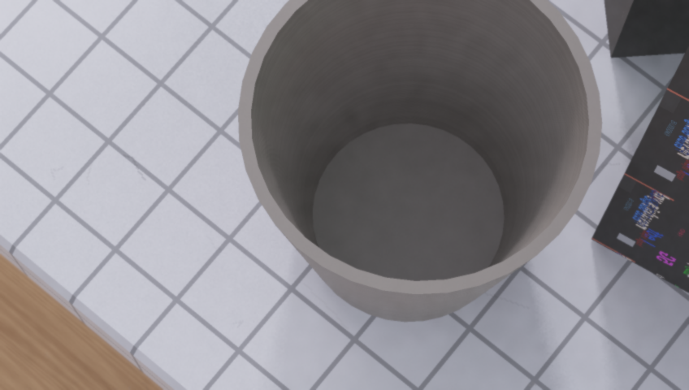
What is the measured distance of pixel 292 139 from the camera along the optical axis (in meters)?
0.452

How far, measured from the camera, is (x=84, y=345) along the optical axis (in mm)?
1345

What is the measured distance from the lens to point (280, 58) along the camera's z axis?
42.2cm

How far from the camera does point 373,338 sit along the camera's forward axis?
48.1 cm

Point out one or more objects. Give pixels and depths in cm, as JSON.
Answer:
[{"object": "cup", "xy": [418, 143], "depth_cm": 49.2}]

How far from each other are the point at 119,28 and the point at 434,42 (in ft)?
0.336

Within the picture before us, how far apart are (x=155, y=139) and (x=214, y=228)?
0.031 meters

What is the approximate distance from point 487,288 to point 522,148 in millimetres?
53

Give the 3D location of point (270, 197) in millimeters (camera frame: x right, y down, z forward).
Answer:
(-17, 0, 402)

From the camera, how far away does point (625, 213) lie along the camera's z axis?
0.453m

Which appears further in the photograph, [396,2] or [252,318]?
[252,318]

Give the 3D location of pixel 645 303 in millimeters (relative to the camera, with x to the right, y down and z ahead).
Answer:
(81, 29, 483)

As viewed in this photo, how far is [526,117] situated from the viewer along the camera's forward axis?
45.2 cm

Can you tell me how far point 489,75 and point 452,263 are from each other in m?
0.057

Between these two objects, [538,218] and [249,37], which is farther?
[249,37]

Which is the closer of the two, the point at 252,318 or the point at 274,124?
the point at 274,124

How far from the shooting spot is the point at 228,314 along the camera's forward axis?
0.483 m

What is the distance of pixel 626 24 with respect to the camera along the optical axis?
0.479 m
